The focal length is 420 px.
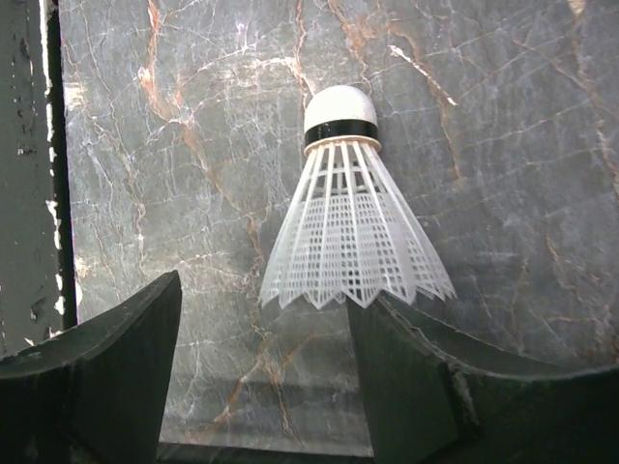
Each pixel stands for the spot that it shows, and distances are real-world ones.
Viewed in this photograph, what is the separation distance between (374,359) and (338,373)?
0.242 feet

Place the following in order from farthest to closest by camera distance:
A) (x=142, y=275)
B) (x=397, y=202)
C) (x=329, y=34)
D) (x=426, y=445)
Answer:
(x=142, y=275), (x=329, y=34), (x=397, y=202), (x=426, y=445)

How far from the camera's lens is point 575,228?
16.1 centimetres

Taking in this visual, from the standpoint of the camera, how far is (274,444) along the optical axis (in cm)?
18.8

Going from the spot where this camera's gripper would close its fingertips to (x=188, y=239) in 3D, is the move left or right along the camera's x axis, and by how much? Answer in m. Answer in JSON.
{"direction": "left", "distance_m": 0.038}

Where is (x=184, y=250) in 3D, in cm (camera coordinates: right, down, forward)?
(-5.7, 0.9, 18.4)

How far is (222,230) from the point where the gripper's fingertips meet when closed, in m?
0.04

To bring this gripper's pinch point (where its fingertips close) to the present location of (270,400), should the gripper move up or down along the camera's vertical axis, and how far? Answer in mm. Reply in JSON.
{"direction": "down", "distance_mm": 58}

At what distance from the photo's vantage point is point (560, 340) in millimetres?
166

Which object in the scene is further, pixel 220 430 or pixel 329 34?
pixel 220 430

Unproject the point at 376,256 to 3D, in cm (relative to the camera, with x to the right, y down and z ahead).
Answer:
(2.0, 0.8, 13.3)

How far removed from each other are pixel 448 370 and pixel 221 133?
0.14 metres

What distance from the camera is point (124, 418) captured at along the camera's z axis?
0.09 meters

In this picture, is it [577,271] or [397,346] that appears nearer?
[397,346]

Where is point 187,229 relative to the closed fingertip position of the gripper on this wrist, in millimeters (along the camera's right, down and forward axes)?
(-38, -18, 34)

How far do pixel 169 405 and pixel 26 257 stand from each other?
10.3cm

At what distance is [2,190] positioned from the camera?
19.4 centimetres

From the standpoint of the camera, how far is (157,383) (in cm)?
11.2

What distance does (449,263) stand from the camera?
0.17 m

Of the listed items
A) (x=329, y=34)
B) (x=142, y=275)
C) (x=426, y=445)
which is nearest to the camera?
(x=426, y=445)

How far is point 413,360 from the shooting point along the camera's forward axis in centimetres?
8.3

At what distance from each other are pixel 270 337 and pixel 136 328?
3.74 inches

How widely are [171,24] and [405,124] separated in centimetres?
10.7

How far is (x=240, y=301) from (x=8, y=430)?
0.13m

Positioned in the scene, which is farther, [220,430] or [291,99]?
[220,430]

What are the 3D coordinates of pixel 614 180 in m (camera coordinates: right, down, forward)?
(0.107, -0.018, 0.157)

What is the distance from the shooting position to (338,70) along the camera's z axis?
0.17m
